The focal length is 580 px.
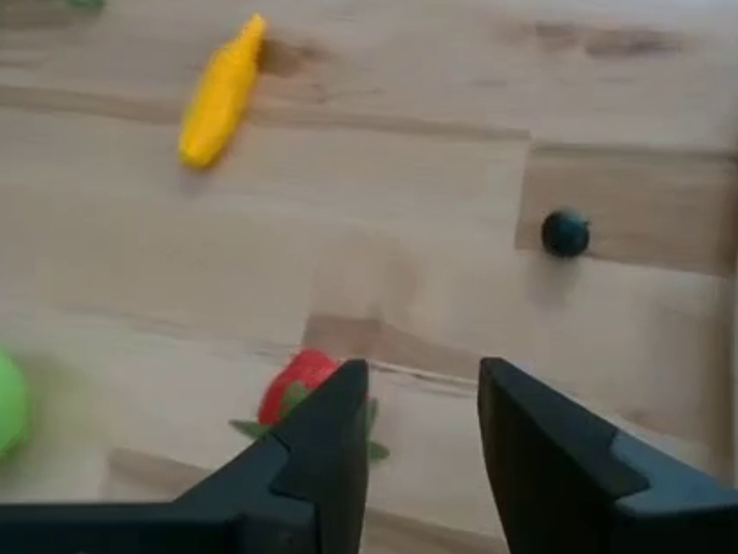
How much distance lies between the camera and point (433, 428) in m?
0.176

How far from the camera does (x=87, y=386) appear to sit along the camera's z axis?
202mm

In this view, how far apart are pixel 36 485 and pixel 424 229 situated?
158mm

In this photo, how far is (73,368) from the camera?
20.5 centimetres

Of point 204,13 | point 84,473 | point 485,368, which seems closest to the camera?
point 485,368

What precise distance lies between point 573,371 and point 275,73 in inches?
6.08

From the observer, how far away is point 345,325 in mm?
190

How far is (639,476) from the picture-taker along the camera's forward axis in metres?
0.063

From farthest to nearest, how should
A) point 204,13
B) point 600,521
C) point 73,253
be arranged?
1. point 204,13
2. point 73,253
3. point 600,521

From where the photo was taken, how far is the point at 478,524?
166mm

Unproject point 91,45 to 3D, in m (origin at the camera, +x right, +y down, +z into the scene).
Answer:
(-0.118, -0.099, 0.247)

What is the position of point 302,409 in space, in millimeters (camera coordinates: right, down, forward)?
(-9, 19, 81)

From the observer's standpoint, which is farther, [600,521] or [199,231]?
[199,231]

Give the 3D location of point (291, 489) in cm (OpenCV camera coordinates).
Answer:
(-0.8, 2.2, 6.0)

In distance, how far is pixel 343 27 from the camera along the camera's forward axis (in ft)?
0.737

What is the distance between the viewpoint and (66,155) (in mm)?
232

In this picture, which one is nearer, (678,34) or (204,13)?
(678,34)

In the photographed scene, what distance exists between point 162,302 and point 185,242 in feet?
0.077

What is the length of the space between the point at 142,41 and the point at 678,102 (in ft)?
0.684

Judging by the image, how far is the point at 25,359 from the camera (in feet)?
0.687

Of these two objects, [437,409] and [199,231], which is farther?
[199,231]

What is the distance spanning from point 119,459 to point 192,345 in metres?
0.044

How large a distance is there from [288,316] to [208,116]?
0.265 ft
